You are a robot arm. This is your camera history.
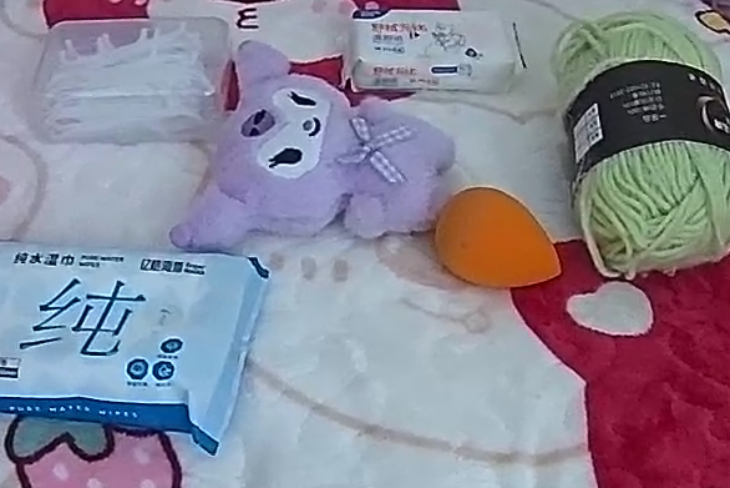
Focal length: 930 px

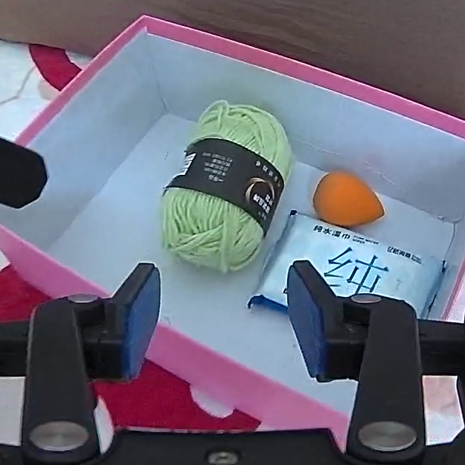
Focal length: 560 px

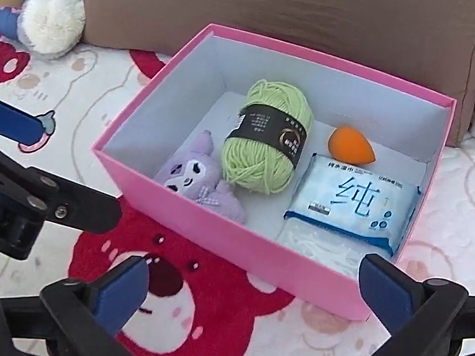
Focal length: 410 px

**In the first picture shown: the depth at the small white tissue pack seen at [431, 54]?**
Depth: 43.6 cm.

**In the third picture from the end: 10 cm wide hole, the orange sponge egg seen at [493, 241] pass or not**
yes

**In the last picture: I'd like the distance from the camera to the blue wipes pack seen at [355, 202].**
It's 40.2 cm away.

